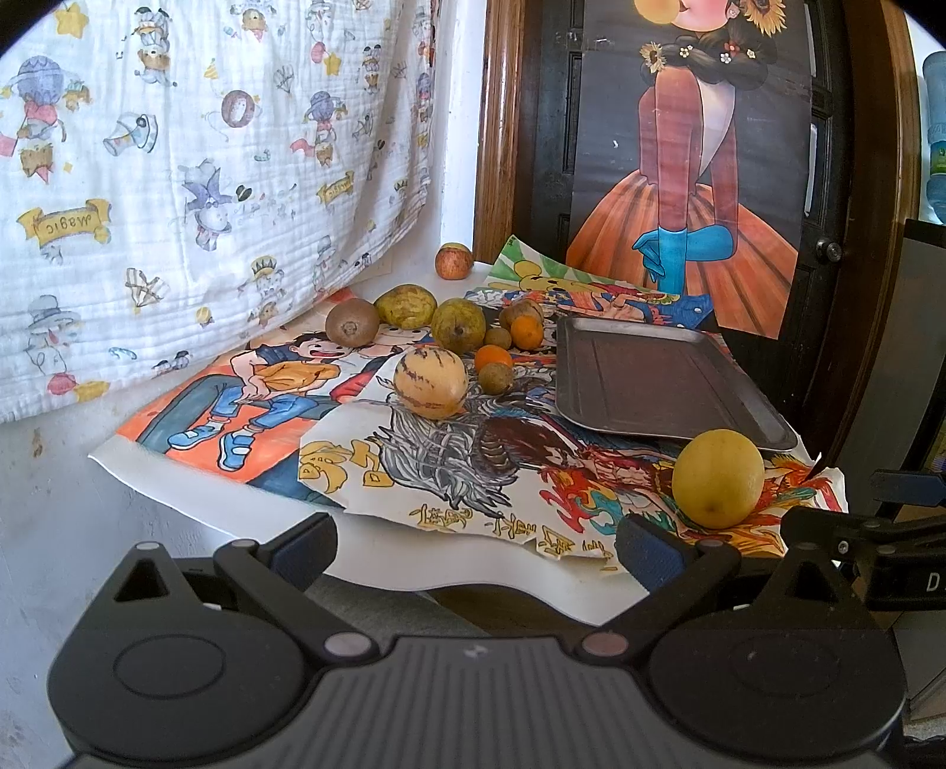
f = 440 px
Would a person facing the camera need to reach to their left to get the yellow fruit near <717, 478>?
Yes

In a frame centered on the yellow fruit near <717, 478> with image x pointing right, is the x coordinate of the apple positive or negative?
Negative

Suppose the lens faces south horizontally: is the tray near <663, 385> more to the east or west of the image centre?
West

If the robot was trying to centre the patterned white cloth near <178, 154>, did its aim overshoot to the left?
No

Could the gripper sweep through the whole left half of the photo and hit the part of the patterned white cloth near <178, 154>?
Yes

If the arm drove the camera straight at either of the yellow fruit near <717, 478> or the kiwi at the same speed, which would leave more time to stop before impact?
The kiwi

